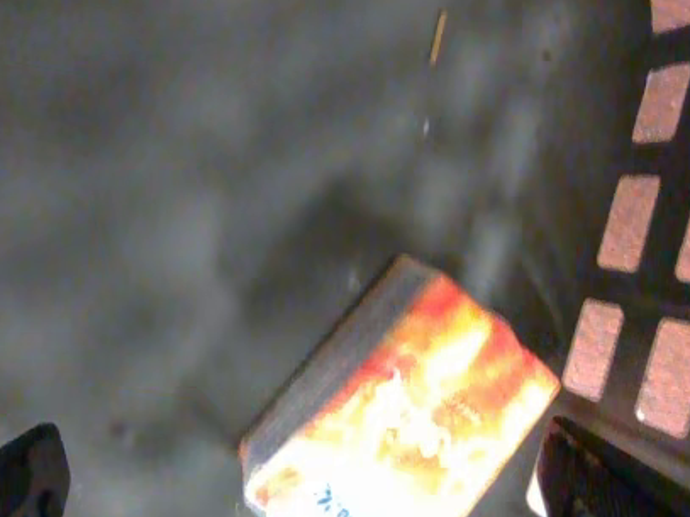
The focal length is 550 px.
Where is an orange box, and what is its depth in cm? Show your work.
Pixel: (416, 411)
Opposite edges: (307, 359), (480, 498)
Size in pixels = √((480 − 307)² + (498 − 359)²) = 222 px
Physical size ≈ 5.9 cm
Distance from the camera = focal length × physical size / size in pixels = 550 × 5.9 / 222 = 14.6 cm
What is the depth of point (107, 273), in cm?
13.7
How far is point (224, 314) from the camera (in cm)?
14.6
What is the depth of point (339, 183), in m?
0.149
